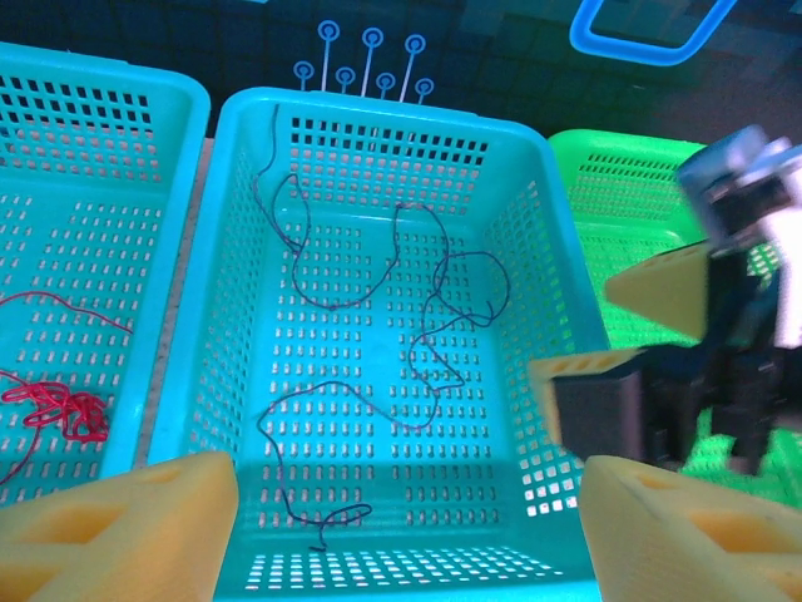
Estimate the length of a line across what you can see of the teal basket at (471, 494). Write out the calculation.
True span ≈ 24.8 cm
Edges: (173, 342), (560, 354)
Apparent span = √((560 − 173)² + (354 − 342)²) = 387 px
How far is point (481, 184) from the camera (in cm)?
44.0
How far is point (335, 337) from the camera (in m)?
0.394
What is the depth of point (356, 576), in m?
0.248
